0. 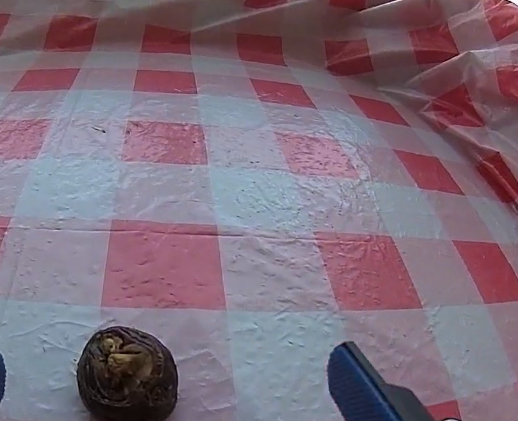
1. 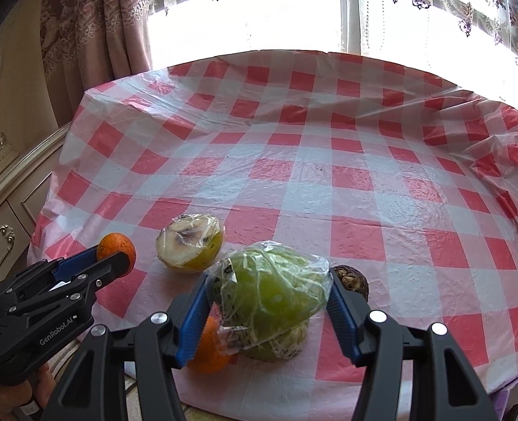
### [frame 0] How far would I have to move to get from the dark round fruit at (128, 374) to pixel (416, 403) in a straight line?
9.2 centimetres.

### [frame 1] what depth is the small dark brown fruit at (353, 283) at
14.9 centimetres.

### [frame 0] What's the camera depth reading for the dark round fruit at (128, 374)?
12.1 centimetres.

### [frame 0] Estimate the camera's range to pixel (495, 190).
34.5 centimetres.

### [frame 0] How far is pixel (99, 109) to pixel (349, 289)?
22.7 centimetres.

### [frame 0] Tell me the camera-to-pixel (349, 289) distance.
20.3 centimetres.

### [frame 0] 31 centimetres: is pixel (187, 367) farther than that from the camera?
No.

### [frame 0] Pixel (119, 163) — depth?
23.9 centimetres.

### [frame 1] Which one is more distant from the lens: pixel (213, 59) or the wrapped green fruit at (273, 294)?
Pixel (213, 59).

